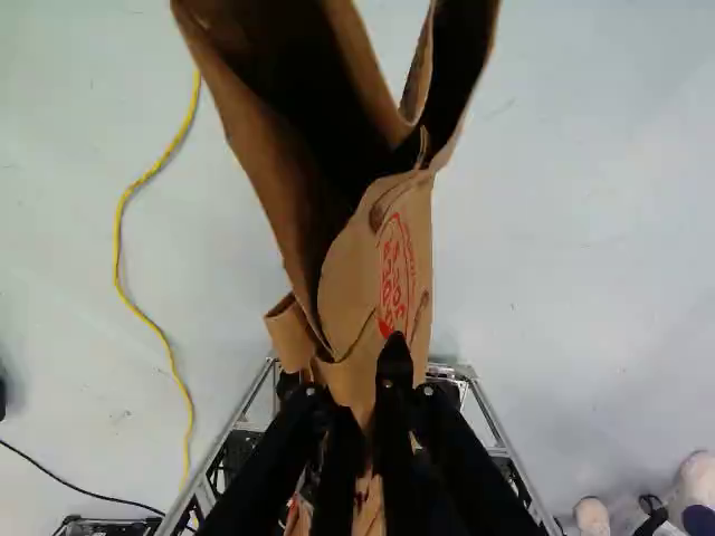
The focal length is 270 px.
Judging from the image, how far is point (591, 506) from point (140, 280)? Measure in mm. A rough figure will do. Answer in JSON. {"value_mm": 1685}
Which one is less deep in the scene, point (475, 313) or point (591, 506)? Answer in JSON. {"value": "point (475, 313)"}
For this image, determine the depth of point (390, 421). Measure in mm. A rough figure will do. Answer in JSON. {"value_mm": 110}
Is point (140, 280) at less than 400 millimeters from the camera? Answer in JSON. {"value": false}
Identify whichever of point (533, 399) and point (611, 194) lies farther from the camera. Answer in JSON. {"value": "point (533, 399)"}
